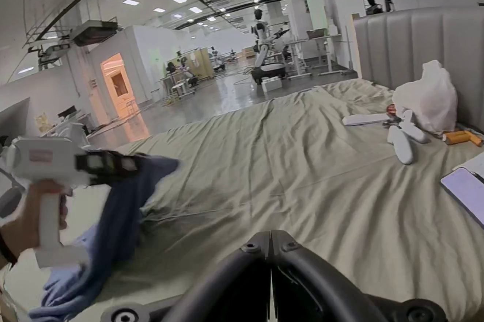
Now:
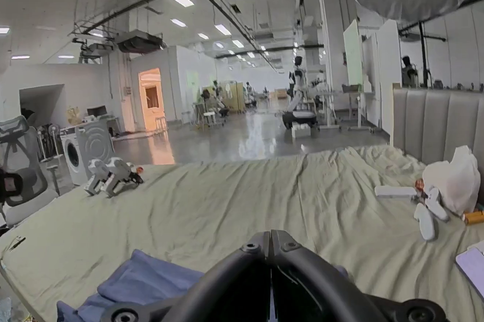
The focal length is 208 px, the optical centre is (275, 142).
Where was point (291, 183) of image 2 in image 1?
[256, 128]
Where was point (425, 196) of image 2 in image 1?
[399, 120]
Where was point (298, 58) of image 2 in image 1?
[258, 11]
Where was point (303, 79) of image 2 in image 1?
[266, 32]
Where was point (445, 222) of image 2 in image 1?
[423, 143]
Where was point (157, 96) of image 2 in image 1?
[124, 82]
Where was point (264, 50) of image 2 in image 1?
[224, 12]
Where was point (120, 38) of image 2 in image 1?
[74, 33]
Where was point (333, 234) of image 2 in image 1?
[300, 170]
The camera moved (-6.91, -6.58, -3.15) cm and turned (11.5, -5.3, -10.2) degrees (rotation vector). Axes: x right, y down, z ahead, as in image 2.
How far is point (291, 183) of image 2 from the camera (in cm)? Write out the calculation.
Match in image 1: (256, 128)
Lens distortion: small
With the camera's turn undone = (256, 128) rotated by (-11.5, 5.3, 10.2) degrees = (274, 168)
Parallax in x = 274 - 291 = -17 px
Pixels from centre = 274 - 275 = -1 px
Depth = (focal length * move right - pixels from centre * move ahead) / parallax = (208 * (-6.91) - (-1) * (-3.15)) / (-17) = (-1437.28 - 3.15) / (-17) = -1440.43 / (-17) = 84.7 cm
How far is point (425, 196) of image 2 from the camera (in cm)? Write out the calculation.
Match in image 1: (399, 120)
Lens distortion: too large to triangulate
Depth: about 57.1 cm
